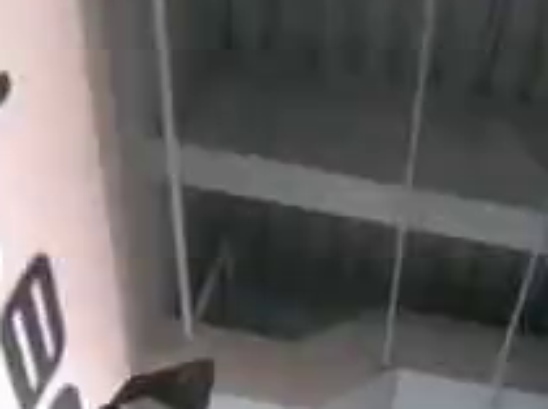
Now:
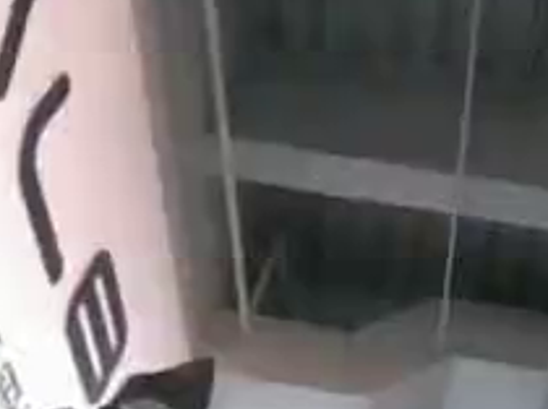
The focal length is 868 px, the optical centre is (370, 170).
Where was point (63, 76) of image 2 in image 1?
[3, 76]
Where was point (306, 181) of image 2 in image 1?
[253, 189]
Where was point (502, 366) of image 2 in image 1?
[446, 379]
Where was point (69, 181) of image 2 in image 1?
[7, 182]
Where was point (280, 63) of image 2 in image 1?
[231, 70]
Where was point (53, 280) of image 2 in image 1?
out of view
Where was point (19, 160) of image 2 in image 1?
out of view
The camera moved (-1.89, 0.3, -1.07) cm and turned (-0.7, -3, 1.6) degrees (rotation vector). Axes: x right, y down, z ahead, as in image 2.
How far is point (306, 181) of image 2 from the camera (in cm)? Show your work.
Match in image 1: (253, 189)
Lens distortion: small
With the camera's turn undone = (253, 189) rotated by (0.7, 3, -1.6) degrees = (299, 181)
Shift in x = 299 − 306 = -7 px, too small to triangulate
Depth ≈ 263.2 cm
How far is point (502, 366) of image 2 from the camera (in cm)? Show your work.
Match in image 1: (446, 379)
Lens distortion: small
With the camera's turn undone = (446, 379) rotated by (0.7, 3, -1.6) degrees = (497, 366)
Shift in x = 497 − 502 = -5 px, too small to triangulate
Depth ≈ 307.1 cm
